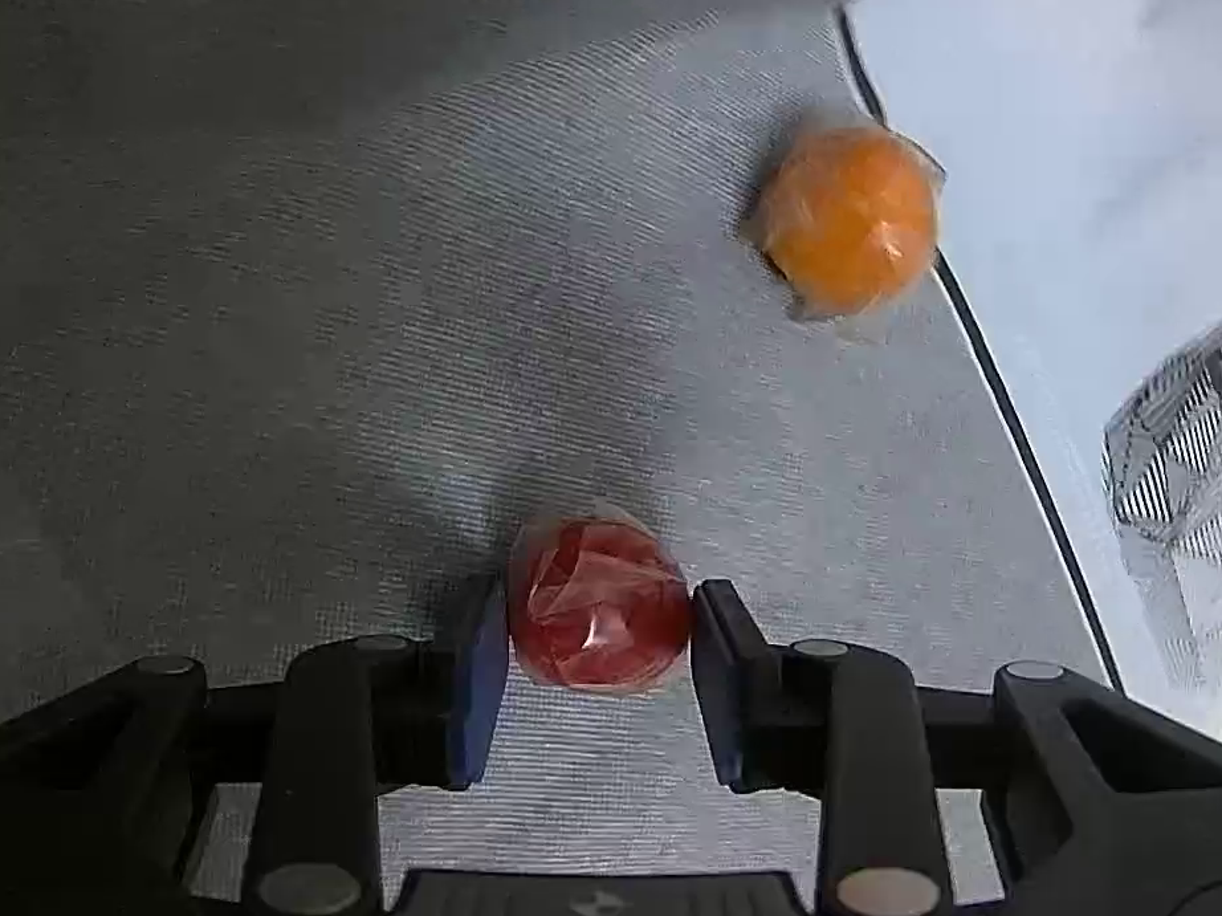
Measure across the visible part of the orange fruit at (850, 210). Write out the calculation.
Real span ~ 4.3 cm
Edge pixels: (797, 306), (894, 133)
Span in the image = sqrt((894 - 797)**2 + (306 - 133)**2) = 198 px
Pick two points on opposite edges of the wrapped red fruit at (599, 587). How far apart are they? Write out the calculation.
Real span ~ 2.8 cm
Edge pixels: (599, 516), (599, 691)
Span in the image = 691 - 516 = 175 px
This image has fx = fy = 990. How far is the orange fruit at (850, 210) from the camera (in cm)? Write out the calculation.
Depth = focal length * real span / span in the image = 990 * 4.3 / 198 = 21.5 cm
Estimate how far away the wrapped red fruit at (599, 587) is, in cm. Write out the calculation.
Depth = focal length * real span / span in the image = 990 * 2.8 / 175 = 15.8 cm
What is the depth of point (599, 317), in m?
0.194
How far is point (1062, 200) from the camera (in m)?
0.274
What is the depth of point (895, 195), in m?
0.197
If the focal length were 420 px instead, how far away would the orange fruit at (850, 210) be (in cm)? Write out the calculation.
Depth = focal length * real span / span in the image = 420 * 4.3 / 198 = 9.1 cm
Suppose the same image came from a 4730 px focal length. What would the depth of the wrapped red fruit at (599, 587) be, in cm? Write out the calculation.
Depth = focal length * real span / span in the image = 4730 * 2.8 / 175 = 75.7 cm
